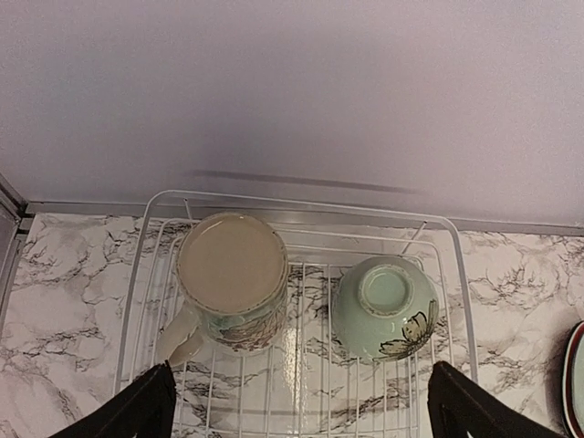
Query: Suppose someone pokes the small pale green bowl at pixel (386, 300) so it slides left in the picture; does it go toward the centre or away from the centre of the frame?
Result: toward the centre
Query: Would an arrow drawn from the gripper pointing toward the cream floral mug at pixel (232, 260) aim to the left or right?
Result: left
